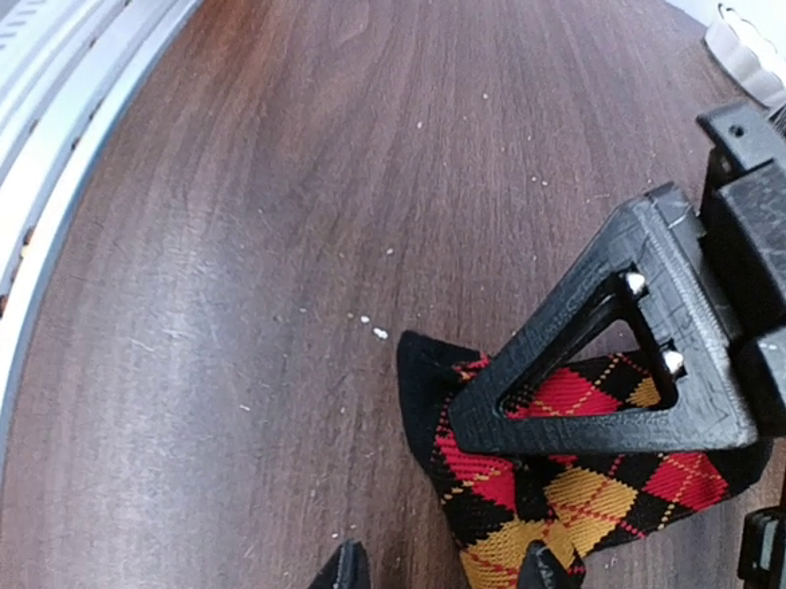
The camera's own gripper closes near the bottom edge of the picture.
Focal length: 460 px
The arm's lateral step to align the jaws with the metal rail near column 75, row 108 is 16.4 centimeters to the left.
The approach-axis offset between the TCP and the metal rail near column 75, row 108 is 10.7 centimeters.
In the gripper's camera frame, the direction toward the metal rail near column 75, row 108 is up.
